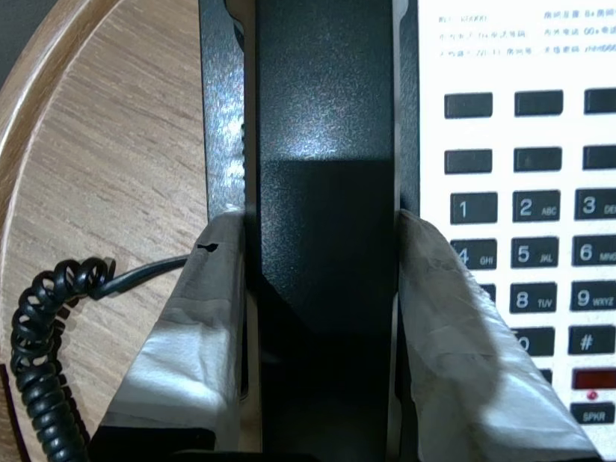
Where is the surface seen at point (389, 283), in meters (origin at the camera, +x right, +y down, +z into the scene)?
(0.015, 0.010, 0.092)

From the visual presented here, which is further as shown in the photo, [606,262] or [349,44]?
[606,262]

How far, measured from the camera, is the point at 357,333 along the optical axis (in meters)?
0.093

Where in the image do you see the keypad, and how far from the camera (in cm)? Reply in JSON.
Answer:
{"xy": [535, 214], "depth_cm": 16.2}

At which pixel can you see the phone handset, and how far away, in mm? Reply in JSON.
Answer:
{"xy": [326, 125], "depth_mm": 90}

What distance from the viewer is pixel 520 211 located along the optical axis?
0.162 m

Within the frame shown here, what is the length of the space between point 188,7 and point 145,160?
0.215ft

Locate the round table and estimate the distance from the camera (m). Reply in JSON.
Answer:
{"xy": [94, 146], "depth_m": 0.202}

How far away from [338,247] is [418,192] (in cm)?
7.6

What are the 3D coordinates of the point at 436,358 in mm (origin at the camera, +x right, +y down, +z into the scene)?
(18, 18, 70)

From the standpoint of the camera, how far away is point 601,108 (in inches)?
6.35

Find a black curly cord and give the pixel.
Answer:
(45,364)

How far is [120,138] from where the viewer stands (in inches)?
7.98

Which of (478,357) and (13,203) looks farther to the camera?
(13,203)

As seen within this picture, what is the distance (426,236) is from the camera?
9.4 centimetres

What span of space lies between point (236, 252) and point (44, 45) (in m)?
0.165

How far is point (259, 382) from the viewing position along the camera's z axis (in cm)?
9.3

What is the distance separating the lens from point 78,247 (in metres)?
0.201

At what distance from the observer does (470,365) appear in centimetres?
6.6

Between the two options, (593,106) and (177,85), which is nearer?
(593,106)

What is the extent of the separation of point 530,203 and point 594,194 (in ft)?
0.068
